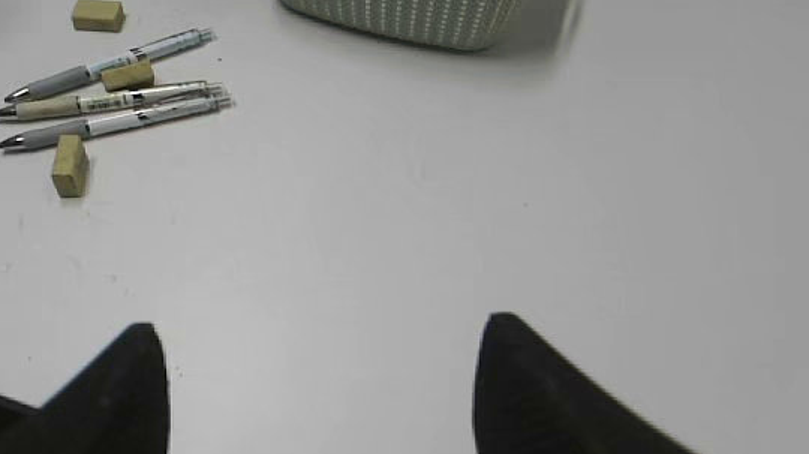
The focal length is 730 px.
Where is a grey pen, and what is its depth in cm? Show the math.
Location: (75, 77)
Edges: (5, 101), (211, 32)
Span in pixels = sqrt((211 - 5)**2 + (101 - 32)**2) = 217 px
Actual span ~ 14.5 cm
Distance from the camera = focal length * actual span / span in pixels = 730 * 14.5 / 217 = 48.8 cm
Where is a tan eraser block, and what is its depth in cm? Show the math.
Location: (71, 165)
Edges: (69, 135), (69, 197)
Span in pixels = 197 - 135 = 62 px
Actual span ~ 3.8 cm
Distance from the camera = focal length * actual span / span in pixels = 730 * 3.8 / 62 = 44.7 cm
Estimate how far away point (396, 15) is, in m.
0.503
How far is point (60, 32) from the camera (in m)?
0.527
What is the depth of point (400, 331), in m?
0.380
